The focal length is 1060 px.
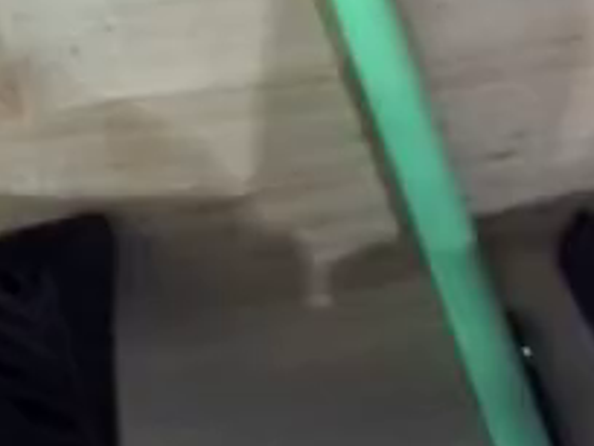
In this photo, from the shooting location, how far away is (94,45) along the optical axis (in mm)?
194

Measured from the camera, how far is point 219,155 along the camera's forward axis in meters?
0.205

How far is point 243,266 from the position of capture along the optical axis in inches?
8.33

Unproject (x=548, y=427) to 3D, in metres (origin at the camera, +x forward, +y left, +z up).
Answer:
(0.230, -0.049, -0.041)

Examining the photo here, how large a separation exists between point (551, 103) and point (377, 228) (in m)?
0.041

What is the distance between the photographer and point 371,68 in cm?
20.0

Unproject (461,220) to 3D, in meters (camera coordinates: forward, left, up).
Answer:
(0.211, -0.030, 0.001)

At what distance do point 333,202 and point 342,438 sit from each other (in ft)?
0.165

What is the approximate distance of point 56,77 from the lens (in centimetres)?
19.4

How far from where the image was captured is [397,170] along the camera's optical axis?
0.679 ft

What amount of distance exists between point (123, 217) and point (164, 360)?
0.031m

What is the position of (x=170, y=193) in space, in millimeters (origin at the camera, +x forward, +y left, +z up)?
(205, 25, 6)

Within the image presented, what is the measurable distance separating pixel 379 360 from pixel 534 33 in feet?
0.231

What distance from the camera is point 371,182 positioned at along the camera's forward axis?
0.697 feet

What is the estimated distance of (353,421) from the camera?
0.739 ft

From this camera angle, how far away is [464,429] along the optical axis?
23.1 cm
